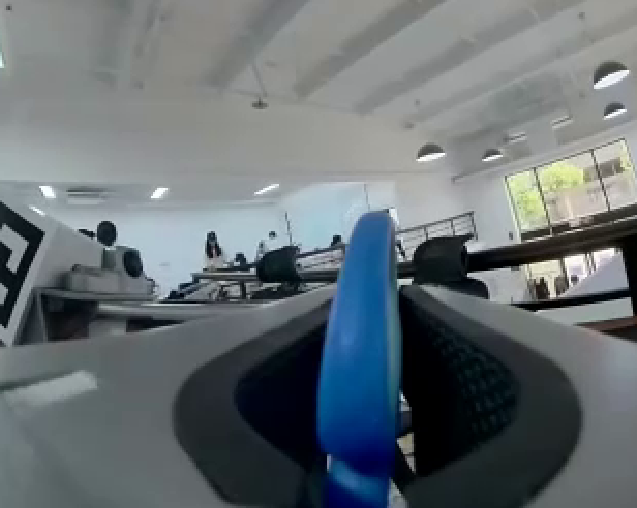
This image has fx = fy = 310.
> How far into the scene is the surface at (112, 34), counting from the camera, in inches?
102.2 in
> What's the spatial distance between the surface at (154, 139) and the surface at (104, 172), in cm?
81.4 cm
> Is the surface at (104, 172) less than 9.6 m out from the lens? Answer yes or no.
Yes
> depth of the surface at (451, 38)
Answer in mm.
3477 mm
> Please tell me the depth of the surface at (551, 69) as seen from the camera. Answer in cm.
385.7 cm
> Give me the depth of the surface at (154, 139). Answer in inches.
162.1 in
